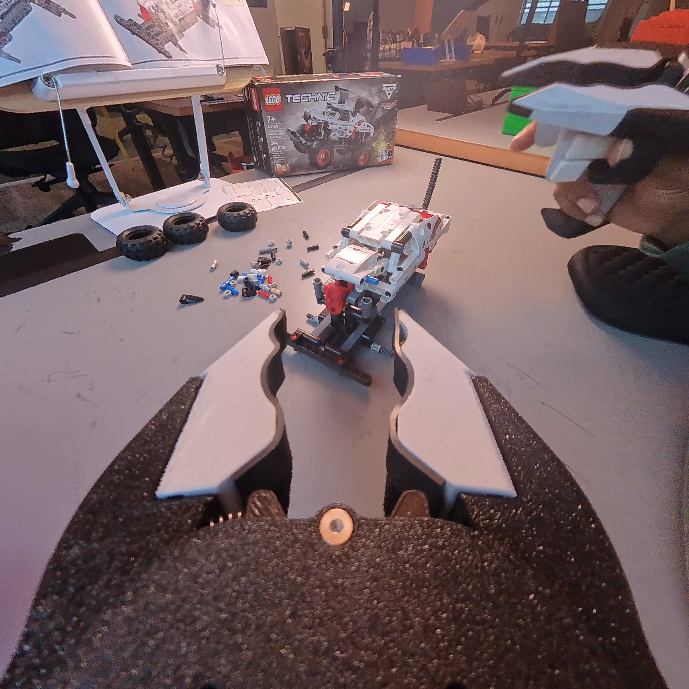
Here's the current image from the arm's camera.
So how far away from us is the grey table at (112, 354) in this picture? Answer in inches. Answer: 10.2
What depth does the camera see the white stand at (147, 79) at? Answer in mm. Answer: 338
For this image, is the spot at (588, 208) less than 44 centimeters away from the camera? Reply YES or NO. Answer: YES.
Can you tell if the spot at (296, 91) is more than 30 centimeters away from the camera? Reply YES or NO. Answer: YES.
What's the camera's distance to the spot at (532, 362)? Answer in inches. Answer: 9.9
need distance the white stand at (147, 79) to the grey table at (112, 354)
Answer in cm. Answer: 32.9
